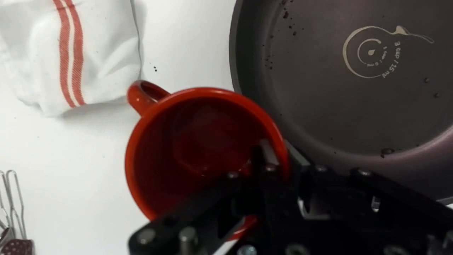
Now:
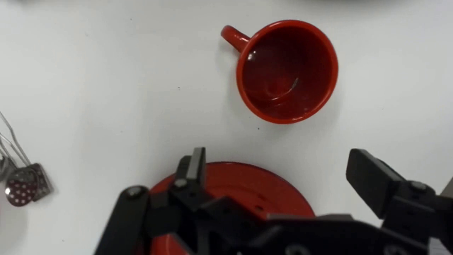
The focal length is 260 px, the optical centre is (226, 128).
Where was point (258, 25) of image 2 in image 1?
hidden
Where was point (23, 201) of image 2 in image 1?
out of view
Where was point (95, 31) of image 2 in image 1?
[111, 155]
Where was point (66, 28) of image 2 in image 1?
[91, 146]
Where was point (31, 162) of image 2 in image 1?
[28, 237]
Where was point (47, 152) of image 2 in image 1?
[43, 234]
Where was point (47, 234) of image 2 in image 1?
out of view
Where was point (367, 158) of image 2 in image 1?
on the gripper
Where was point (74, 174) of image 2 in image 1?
out of view
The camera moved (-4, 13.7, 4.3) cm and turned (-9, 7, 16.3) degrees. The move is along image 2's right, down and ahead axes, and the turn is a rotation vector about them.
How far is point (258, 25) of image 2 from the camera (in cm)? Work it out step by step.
Same point in image 1: hidden, so can't triangulate
Depth ≈ 29.1 cm
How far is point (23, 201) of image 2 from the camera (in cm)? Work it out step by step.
Same point in image 1: out of view, so can't triangulate
Depth ≈ 31.1 cm
